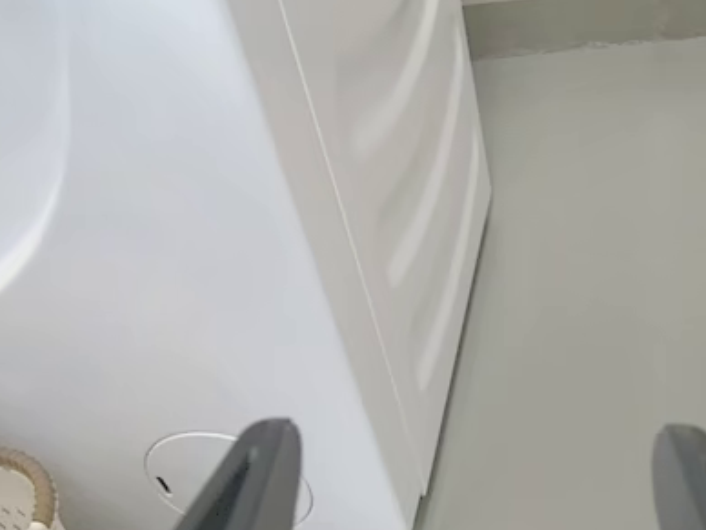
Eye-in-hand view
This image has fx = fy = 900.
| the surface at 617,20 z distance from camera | 100.8 cm |
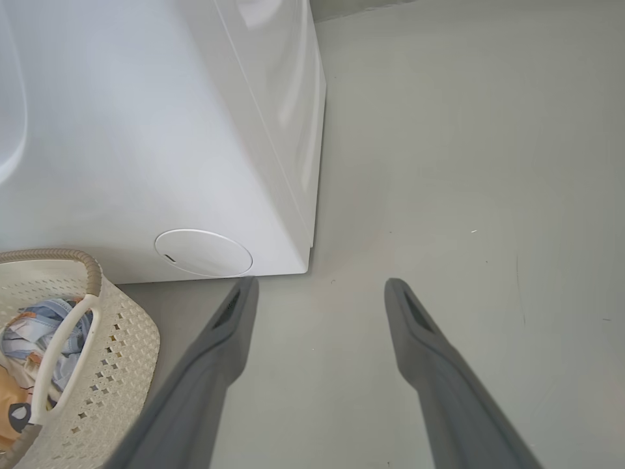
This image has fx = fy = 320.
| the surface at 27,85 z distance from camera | 18.8 cm |
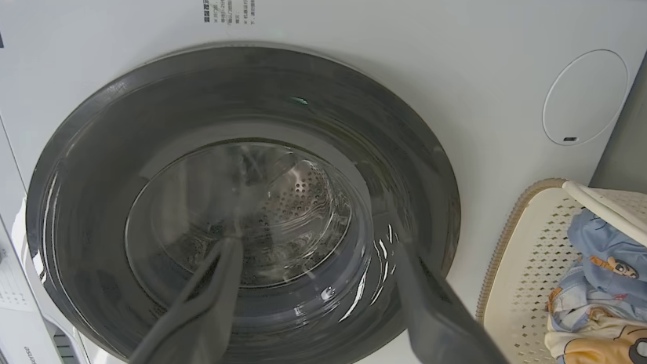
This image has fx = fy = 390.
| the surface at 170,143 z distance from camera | 35.1 cm |
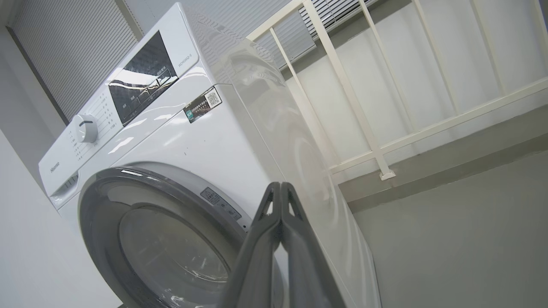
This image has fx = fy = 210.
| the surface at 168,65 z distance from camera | 31.7 cm |
